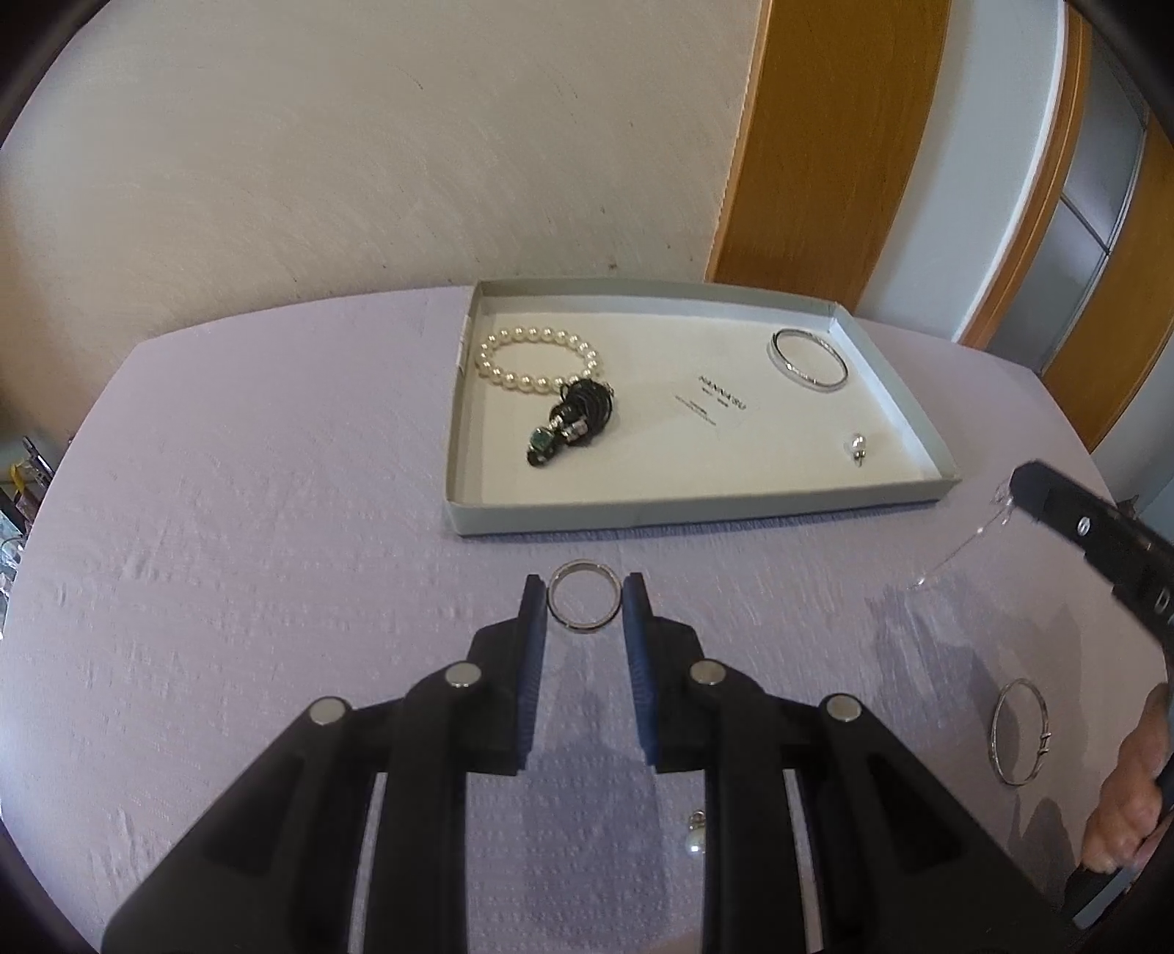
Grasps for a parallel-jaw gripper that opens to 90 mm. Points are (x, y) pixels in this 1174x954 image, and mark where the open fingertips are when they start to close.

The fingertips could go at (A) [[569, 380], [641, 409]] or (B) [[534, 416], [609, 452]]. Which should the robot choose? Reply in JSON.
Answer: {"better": "B", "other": "slips"}

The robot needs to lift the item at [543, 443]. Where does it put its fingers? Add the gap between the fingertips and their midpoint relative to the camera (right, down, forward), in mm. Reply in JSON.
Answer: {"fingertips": [[532, 415], [612, 453]], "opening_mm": 48, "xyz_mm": [-7, -24, 232]}

